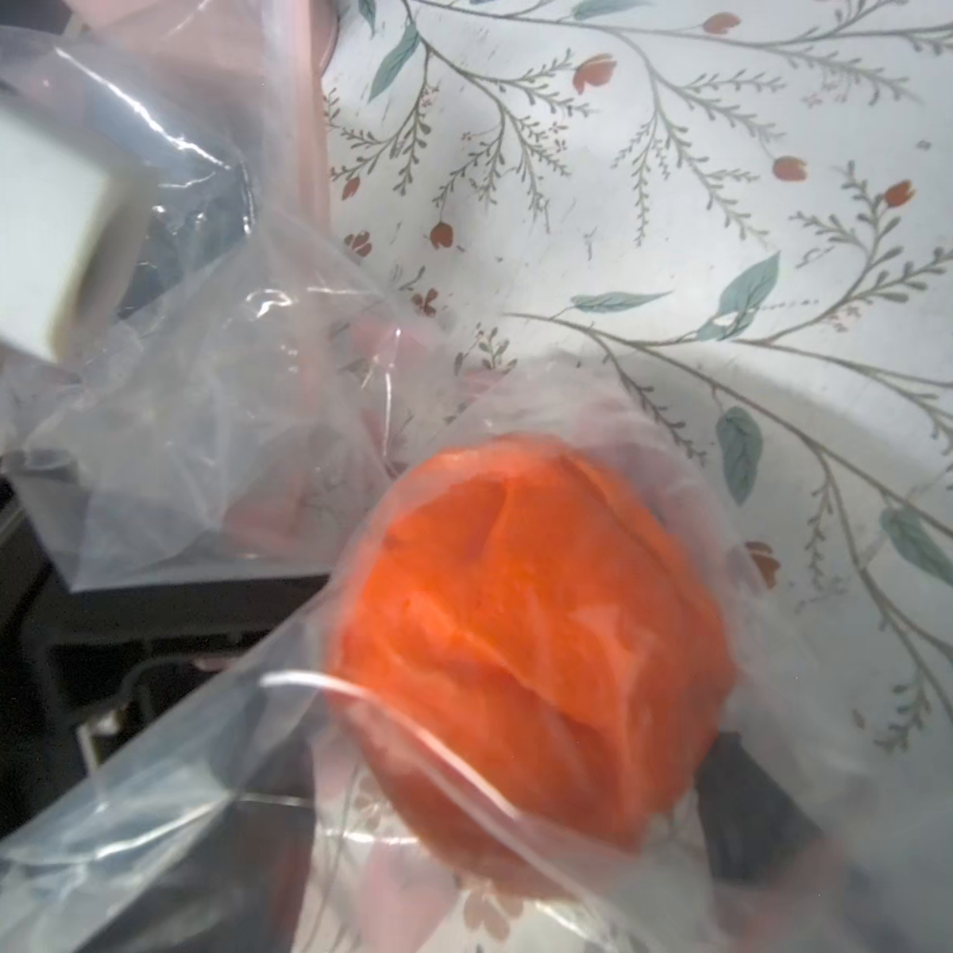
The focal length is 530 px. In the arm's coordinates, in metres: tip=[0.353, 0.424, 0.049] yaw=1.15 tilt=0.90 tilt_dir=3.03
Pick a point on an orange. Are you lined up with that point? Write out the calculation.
Orange: at (527, 661)
Spot straight below the gripper: (570, 756)
Offset right in the image ≈ 0.008 m (measured parallel to the ground, though from here the point appears left of the landing spot)
Offset up in the image ≈ 0.016 m
Image right, in the arm's axes = (cos(yaw), sin(yaw)) = (cos(1.15), sin(1.15)) = (0.408, 0.913)
Image up, in the arm's axes = (-sin(yaw), cos(yaw)) = (-0.913, 0.408)
Move = offset right * image right + offset up * image up = 0.008 * (0.408, 0.913) + 0.016 * (-0.913, 0.408) = (-0.011, 0.014) m
Target = tip + move = (0.353, 0.424) + (-0.011, 0.014) = (0.342, 0.438) m
Distance to move = sqrt((-0.011)^2 + 0.014^2) = 0.018 m
Lined up (within 0.02 m)? 0.018 < 0.02, so yes
